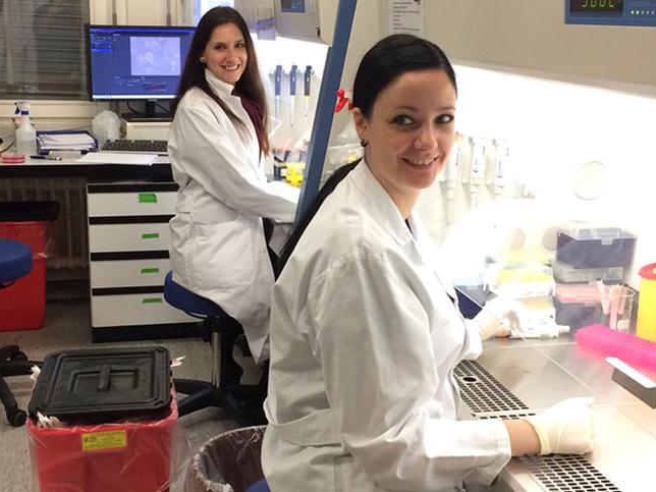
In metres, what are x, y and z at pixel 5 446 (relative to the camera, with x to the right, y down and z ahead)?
(-1.11, 0.69, 2.72)

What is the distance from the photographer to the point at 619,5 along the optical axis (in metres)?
1.14

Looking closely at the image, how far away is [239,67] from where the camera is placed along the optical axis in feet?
9.13

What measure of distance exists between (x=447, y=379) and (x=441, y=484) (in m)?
0.18

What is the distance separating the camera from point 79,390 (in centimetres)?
213

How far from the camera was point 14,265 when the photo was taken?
2.91 meters

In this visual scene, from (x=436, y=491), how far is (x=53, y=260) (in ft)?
10.8

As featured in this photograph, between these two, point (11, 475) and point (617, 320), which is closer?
point (617, 320)

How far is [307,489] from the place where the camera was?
129 cm

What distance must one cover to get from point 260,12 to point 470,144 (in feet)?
5.42

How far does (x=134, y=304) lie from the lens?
353 centimetres

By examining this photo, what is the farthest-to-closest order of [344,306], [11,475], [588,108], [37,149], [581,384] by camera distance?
[37,149], [11,475], [588,108], [581,384], [344,306]

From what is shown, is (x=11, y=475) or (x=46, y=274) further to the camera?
(x=46, y=274)

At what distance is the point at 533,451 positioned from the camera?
120 centimetres

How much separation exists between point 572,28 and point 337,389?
66cm

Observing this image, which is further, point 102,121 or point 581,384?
point 102,121

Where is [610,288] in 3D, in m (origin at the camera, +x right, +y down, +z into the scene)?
(0.60, 0.09, 1.71)

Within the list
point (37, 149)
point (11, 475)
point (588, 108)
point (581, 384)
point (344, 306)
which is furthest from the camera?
point (37, 149)

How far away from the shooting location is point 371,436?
3.77 ft

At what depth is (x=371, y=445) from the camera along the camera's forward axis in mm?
1145

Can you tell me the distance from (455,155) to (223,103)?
959mm

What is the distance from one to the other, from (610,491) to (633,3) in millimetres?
667

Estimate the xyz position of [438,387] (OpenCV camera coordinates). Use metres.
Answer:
(0.18, 0.23, 1.29)
